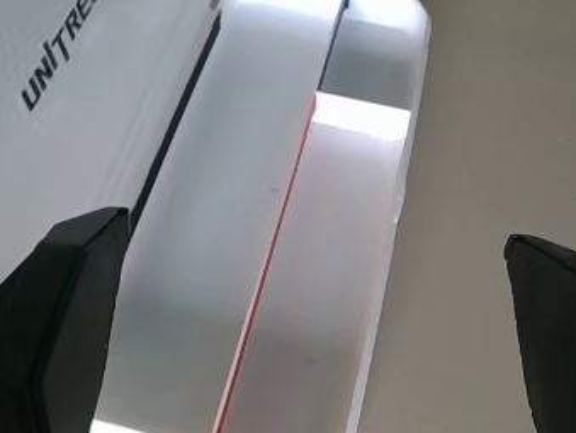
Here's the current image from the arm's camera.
[request] Depth estimate for the surface at (389, 46), please. Report lengths in centimetres.
[reply] 27.5 cm
[request] Depth of the surface at (556, 287) from the viewer? Report lengths in centimetres.
[reply] 10.3 cm
[request] So how far away from us is the surface at (299, 333) in this picture? Report lengths in centimetres.
[reply] 21.3 cm
[request] Now find how far the surface at (73, 4) is from the surface at (299, 333). Report lengths in centimetres.
[reply] 12.4 cm
[request] How far does the camera sit from the surface at (107, 85)? Report lengths in centimetres.
[reply] 21.9 cm
